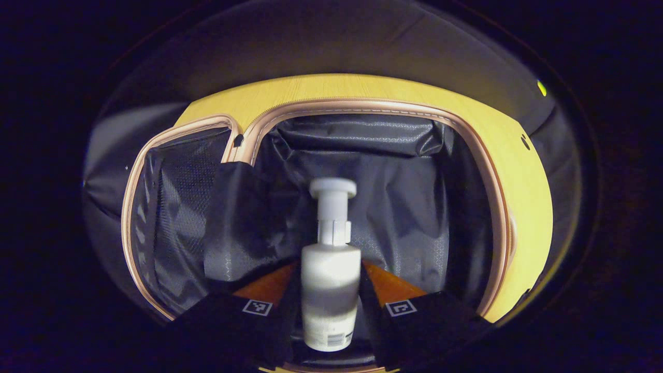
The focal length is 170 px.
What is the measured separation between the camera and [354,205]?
6.60 inches

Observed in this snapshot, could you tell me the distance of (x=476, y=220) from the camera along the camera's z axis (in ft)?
0.415

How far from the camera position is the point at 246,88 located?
0.826 ft

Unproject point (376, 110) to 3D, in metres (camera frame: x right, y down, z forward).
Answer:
(0.042, -0.090, 0.148)

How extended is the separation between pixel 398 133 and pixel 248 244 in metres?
0.181

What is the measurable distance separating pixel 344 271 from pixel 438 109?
0.629 feet

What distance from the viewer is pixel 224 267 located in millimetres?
85

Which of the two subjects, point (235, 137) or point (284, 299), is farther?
point (235, 137)

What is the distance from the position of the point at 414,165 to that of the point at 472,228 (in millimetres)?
110

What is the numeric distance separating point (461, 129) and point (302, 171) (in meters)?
0.192

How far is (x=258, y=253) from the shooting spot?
11.7 cm

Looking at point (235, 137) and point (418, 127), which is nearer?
point (235, 137)

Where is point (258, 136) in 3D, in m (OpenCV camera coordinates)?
(-0.071, -0.056, 0.137)

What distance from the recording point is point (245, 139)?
0.130 meters

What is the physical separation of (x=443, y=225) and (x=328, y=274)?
5.83 inches

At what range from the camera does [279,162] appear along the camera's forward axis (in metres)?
0.173

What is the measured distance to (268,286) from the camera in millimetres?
86

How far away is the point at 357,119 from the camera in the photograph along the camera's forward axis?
154 millimetres

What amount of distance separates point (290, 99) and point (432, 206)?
0.286 m

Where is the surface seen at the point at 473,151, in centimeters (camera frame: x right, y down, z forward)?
(15.2, -4.9, 13.1)

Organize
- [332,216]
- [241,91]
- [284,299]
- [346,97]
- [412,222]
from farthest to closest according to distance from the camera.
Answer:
[241,91]
[412,222]
[346,97]
[332,216]
[284,299]

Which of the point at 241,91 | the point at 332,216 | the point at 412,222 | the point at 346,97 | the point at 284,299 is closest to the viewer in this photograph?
the point at 284,299

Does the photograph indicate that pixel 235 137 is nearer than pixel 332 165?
Yes
